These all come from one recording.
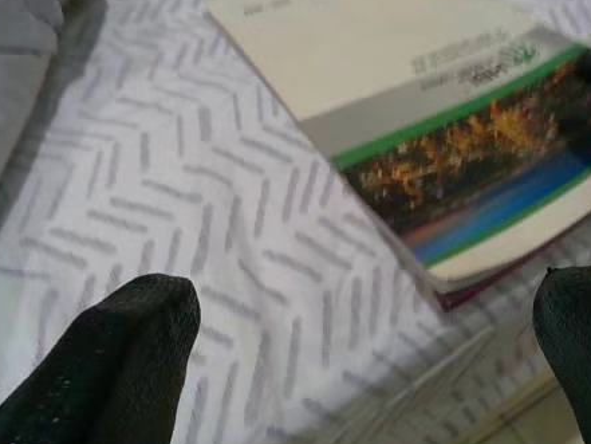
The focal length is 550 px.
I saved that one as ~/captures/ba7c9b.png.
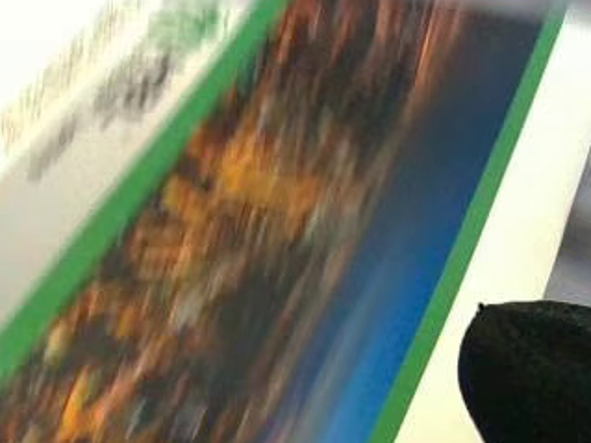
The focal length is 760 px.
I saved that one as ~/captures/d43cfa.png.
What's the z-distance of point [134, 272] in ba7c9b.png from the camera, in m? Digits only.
0.259
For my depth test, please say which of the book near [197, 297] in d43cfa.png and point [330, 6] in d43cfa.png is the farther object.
point [330, 6] in d43cfa.png
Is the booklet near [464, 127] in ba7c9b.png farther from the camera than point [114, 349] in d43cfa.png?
yes
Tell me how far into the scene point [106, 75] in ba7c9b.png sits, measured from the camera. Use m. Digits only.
0.349
